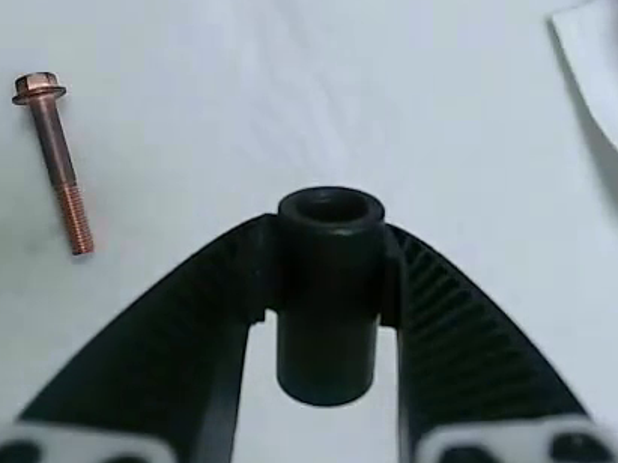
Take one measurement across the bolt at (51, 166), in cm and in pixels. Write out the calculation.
True size ≈ 6.1 cm
Edges: (35, 72), (61, 222)
Size in the image = √((61 - 35)² + (222 - 72)²) = 152 px
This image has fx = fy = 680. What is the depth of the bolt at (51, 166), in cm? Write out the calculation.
Distance = focal length × true size / size in the image = 680 × 6.1 / 152 = 27.3 cm
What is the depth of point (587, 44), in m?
0.288
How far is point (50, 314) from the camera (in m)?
0.273
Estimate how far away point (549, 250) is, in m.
0.278
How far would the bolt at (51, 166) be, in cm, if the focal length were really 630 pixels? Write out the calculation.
Distance = focal length × true size / size in the image = 630 × 6.1 / 152 = 25.3 cm
